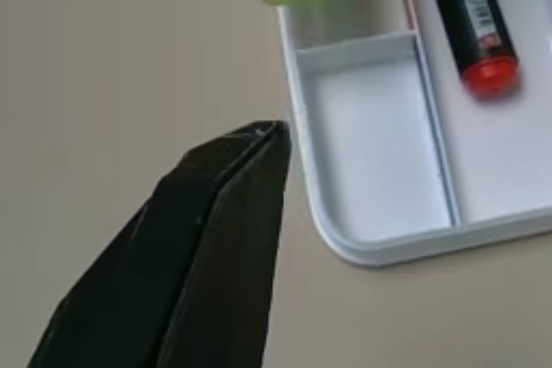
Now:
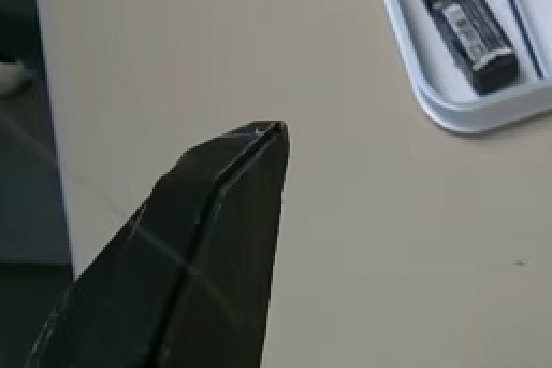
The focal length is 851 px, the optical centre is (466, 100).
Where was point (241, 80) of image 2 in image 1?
[116, 167]
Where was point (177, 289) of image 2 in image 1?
on the gripper
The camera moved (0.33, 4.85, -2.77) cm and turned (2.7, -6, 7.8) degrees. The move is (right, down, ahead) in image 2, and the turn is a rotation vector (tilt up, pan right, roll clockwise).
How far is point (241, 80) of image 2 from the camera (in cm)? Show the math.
Same point in image 1: (116, 167)
Lens distortion: small
Corrected for the turn = (116, 167) rotated by (-2.7, 6, -7.8) degrees = (229, 244)
Disparity in y = 244 − 80 = 164 px
Pixels from centre = 244 − 100 = 144 px
Depth = (focal length × move down − pixels from centre × move ahead) / disparity = (851 × 4.85 − 144 × (-2.77)) / 164 = (4127.35 − (-398.88)) / 164 = 4526.23 / 164 = 27.6 cm
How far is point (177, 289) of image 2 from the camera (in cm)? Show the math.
Same point in image 1: it moves with the camera, so can't triangulate
Depth ≈ 8.4 cm
